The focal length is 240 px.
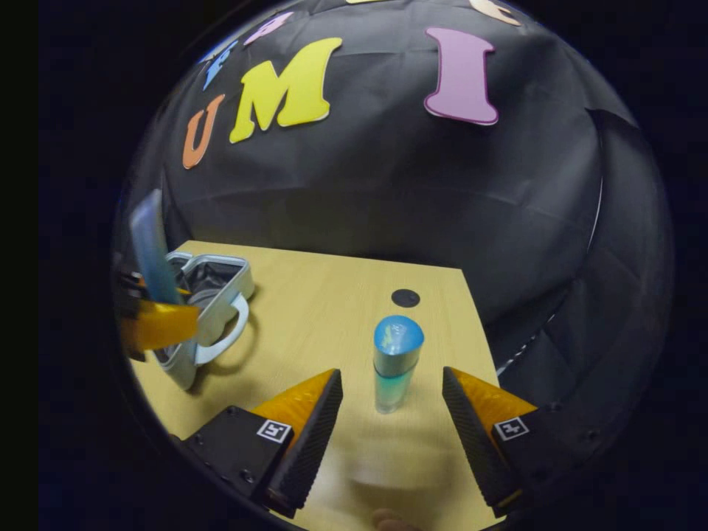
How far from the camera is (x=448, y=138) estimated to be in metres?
0.483

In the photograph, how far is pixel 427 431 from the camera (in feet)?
0.727

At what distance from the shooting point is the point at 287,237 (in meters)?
0.724

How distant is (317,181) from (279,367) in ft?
1.688

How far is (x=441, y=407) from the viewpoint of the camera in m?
0.253

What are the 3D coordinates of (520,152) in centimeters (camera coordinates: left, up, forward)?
(-40.5, 34.9, 45.1)

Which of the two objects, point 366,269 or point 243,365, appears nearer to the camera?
point 243,365

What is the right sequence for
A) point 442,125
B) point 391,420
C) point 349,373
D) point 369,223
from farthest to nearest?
point 369,223 > point 442,125 > point 349,373 > point 391,420

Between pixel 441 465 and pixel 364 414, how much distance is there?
0.127 metres

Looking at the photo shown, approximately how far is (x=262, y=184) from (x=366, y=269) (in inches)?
16.36

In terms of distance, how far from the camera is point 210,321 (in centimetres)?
34.3

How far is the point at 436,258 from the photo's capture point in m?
0.662

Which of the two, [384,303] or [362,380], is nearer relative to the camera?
[362,380]

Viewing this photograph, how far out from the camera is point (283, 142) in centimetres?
56.1

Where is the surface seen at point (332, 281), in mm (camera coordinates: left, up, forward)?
(48, -39, 553)

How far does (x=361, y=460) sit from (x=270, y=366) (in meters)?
0.204

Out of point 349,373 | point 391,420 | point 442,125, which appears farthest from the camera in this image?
point 442,125

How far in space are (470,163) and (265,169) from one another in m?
0.549

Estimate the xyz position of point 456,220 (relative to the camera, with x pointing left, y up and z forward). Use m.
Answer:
(-0.264, 0.142, 0.588)

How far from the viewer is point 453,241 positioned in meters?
0.621

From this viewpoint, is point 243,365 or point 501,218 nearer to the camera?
point 243,365

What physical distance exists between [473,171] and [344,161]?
325 mm

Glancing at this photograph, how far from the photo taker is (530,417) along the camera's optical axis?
0.186ft
